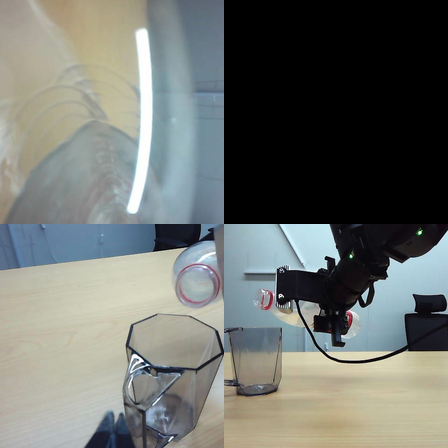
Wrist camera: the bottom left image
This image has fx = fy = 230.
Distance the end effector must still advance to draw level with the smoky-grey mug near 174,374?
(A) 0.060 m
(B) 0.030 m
(A) 0.060 m

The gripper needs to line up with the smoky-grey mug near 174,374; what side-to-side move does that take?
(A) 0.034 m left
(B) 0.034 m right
(B) 0.034 m right

